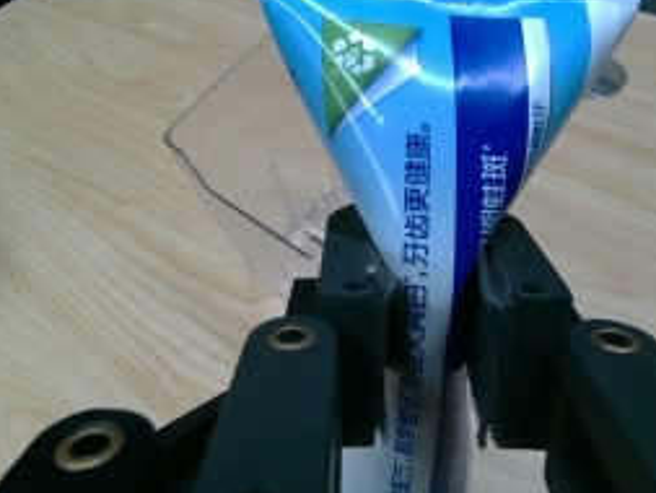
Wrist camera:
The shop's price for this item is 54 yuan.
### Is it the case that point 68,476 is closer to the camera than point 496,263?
Yes.

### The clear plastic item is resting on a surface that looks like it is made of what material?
Wood

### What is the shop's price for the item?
54 yuan

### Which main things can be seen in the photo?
Toothpaste tube, black gripper, clear plastic item, wooden surface

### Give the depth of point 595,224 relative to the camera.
29.8 centimetres.

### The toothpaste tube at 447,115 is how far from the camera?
7.7 centimetres.

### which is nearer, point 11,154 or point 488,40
Point 488,40.

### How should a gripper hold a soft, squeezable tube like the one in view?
Grip it gently but firmly so the contents aren't squeezed out.

